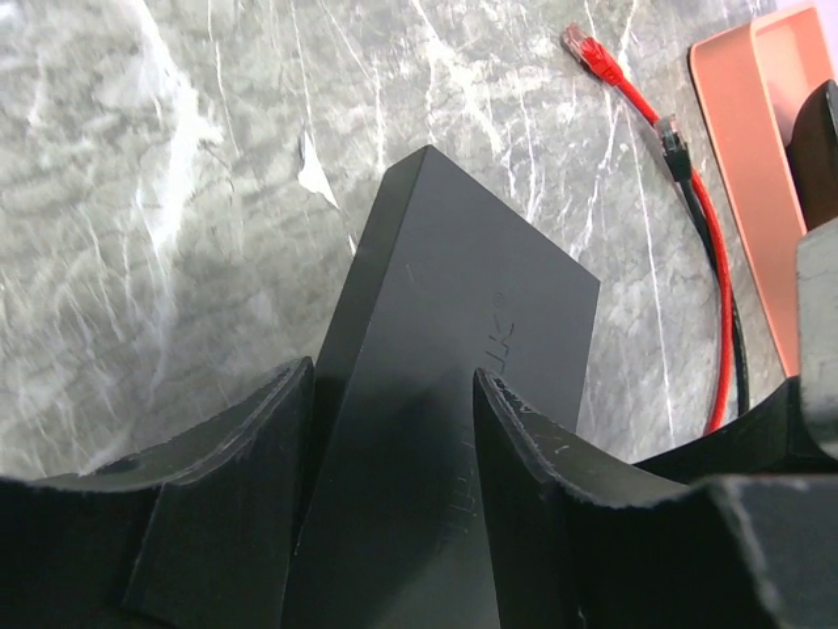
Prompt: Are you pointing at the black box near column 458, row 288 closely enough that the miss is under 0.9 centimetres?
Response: No.

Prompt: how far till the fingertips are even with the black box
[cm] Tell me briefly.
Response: Looks like 3.2 centimetres.

